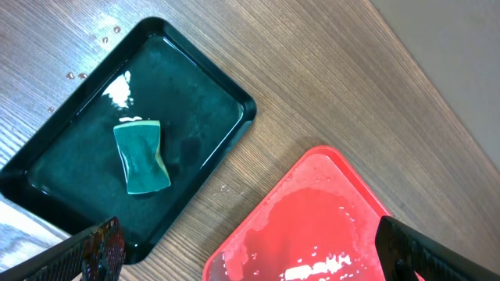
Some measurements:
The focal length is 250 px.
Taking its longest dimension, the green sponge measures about 9.1 centimetres.
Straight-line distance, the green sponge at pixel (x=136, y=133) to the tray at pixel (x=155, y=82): 7.9 centimetres.
